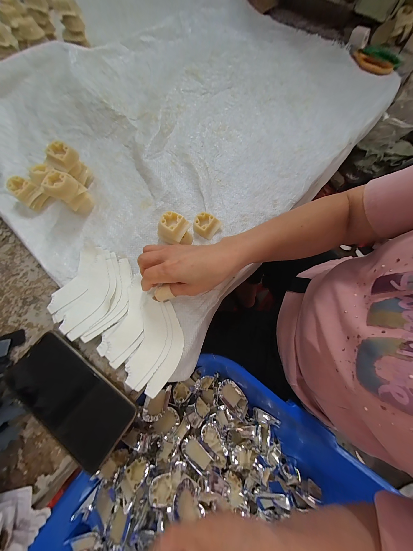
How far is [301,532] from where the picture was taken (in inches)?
7.15

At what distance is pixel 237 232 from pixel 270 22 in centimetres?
75.7

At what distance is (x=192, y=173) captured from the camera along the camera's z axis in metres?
0.344

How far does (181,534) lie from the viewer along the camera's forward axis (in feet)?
0.542

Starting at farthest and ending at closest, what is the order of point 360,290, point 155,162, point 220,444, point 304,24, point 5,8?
point 304,24
point 5,8
point 155,162
point 220,444
point 360,290

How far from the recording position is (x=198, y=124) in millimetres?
390

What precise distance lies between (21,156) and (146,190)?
0.808 feet

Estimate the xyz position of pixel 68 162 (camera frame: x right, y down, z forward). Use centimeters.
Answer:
(-21.9, -17.9, 28.6)

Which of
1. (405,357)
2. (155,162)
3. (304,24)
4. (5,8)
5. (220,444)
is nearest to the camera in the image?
(405,357)

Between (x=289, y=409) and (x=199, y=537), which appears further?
(x=289, y=409)

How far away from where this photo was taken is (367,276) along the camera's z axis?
0.234m

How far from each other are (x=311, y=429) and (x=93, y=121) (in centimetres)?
70.1

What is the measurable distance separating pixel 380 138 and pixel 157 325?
1364mm

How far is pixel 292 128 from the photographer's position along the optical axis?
0.399m

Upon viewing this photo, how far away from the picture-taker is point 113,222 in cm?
30.8

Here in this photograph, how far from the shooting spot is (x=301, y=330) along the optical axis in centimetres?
29.7

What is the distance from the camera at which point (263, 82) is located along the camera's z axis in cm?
44.7

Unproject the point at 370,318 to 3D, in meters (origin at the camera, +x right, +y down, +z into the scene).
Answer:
(0.184, 0.049, 0.203)

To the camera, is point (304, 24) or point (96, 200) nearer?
point (96, 200)

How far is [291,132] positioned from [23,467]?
69.0 centimetres

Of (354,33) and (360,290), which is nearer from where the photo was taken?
(360,290)

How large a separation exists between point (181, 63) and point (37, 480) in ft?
2.617

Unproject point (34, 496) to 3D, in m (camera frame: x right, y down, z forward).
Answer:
(-0.190, 0.245, 0.200)
